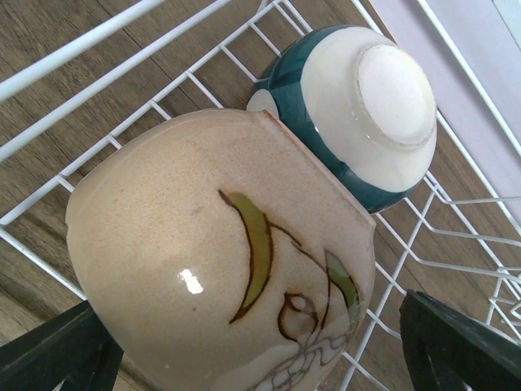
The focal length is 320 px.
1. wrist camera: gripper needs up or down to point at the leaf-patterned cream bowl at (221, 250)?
Up.
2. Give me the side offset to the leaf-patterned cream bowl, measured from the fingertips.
Left: 0.010m.
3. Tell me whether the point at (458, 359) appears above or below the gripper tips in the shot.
Below.
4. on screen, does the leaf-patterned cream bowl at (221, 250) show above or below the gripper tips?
Above.
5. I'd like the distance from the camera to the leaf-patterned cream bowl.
0.073m.
